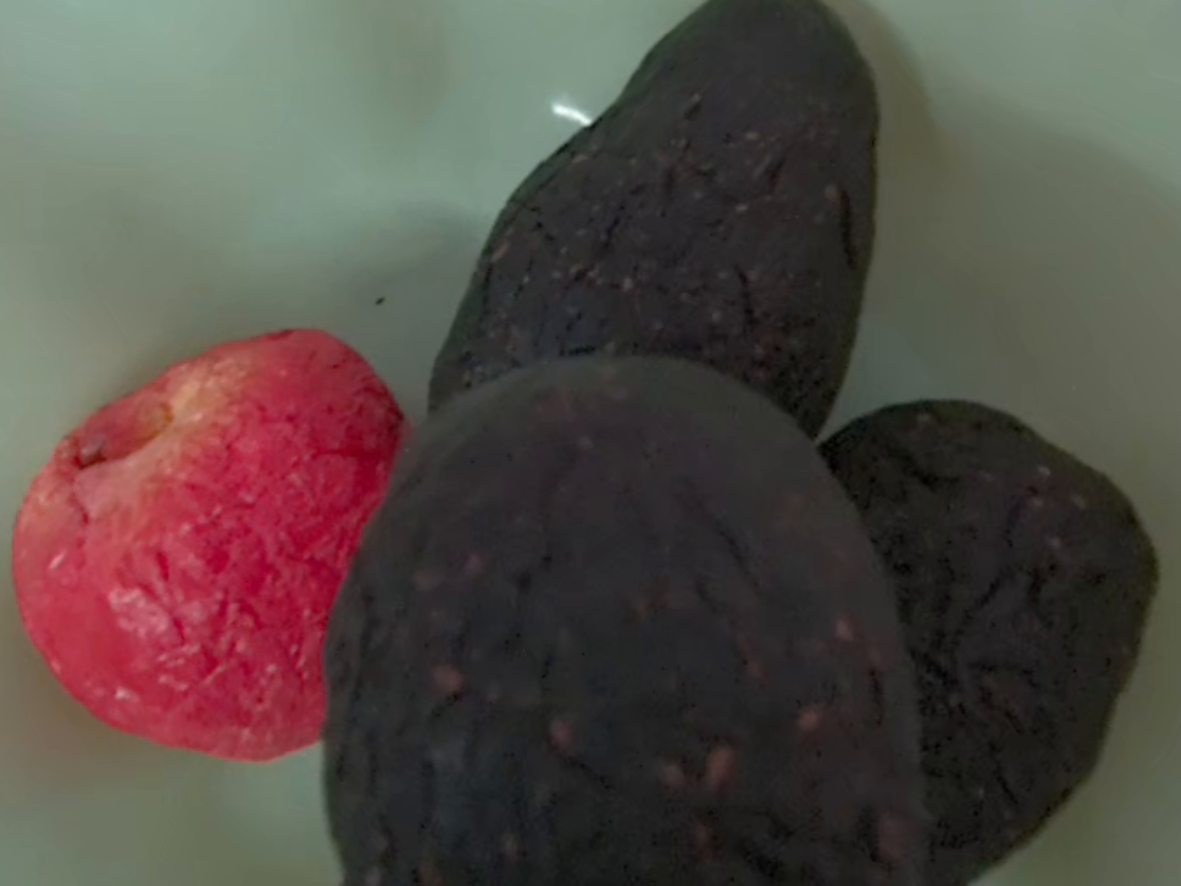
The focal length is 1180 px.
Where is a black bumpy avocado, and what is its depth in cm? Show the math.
Pixel: (683, 237)
Endpoints: (517, 188), (872, 213)
Apparent size = sqrt((872 - 517)^2 + (213 - 188)^2) = 356 px
True size ≈ 4.9 cm
Distance from the camera = focal length * true size / apparent size = 1180 * 4.9 / 356 = 16.2 cm
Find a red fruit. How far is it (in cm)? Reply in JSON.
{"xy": [204, 500], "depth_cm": 14.9}
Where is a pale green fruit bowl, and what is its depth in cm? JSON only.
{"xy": [192, 106], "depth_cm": 18.1}
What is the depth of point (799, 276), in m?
0.15
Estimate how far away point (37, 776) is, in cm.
16.0
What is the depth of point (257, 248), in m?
0.20
